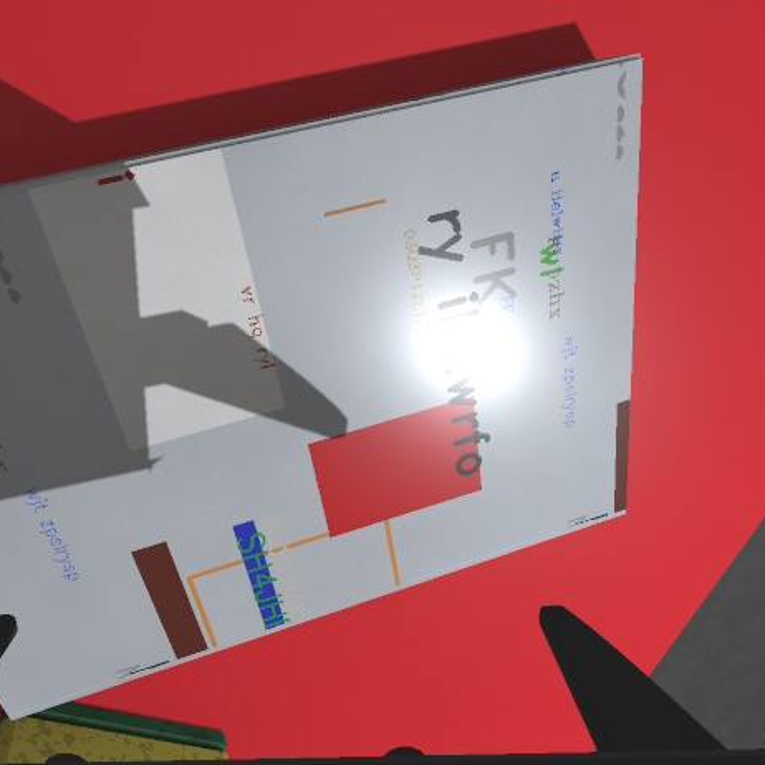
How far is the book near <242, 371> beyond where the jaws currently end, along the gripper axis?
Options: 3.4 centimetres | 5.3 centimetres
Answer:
3.4 centimetres
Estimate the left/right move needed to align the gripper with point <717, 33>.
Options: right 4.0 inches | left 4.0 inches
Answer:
right 4.0 inches
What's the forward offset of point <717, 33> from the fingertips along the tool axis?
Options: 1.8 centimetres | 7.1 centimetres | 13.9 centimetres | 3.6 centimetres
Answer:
7.1 centimetres
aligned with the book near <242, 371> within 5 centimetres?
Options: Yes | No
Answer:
Yes
